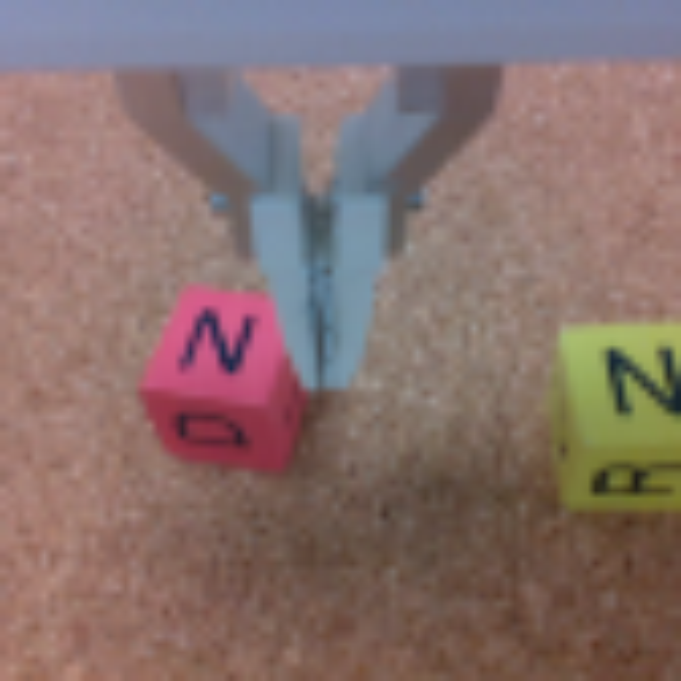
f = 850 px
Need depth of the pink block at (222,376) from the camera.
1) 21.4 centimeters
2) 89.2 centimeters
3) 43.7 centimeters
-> 1
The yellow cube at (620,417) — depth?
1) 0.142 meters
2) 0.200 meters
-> 2
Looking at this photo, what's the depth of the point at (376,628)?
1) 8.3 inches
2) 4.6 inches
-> 1
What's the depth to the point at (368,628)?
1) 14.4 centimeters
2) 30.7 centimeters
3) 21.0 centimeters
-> 3
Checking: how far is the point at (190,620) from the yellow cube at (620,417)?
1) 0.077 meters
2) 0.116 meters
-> 2
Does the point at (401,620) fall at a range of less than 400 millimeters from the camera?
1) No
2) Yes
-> 2
